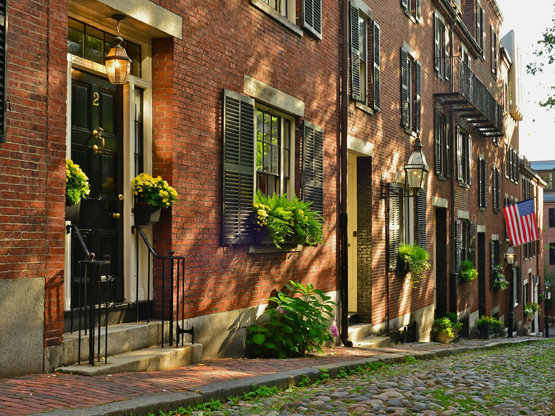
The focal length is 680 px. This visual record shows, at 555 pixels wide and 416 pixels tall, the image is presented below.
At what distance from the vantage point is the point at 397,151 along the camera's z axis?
1578 cm

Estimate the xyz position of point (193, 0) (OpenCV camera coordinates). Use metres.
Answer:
(-1.01, -2.50, 8.22)

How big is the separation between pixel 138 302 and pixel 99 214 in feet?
3.60

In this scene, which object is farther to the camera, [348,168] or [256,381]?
[348,168]

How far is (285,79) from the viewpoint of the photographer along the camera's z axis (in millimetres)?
10525

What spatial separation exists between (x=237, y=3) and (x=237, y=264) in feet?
11.6

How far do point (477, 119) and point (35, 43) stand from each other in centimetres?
1938

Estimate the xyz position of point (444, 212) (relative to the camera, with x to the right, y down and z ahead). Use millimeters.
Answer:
(4918, 147, 20103)

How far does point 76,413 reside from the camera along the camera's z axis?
181 inches

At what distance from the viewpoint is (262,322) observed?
976 cm

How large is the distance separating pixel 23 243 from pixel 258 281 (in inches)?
172

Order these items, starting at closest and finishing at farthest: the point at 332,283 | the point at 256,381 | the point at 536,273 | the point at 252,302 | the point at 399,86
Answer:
the point at 256,381 → the point at 252,302 → the point at 332,283 → the point at 399,86 → the point at 536,273

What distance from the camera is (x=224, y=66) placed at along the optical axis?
29.0ft

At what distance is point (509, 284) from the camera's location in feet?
104

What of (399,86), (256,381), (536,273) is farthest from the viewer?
(536,273)

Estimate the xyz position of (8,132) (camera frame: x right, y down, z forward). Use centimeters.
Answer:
(-226, -64, 568)

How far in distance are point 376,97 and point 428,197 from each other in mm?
4850

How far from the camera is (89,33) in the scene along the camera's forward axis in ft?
23.8

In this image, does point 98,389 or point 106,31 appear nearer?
point 98,389

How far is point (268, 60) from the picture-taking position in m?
10.0

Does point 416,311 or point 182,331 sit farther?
point 416,311

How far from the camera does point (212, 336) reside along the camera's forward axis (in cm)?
844

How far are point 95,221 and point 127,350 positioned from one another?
1389mm
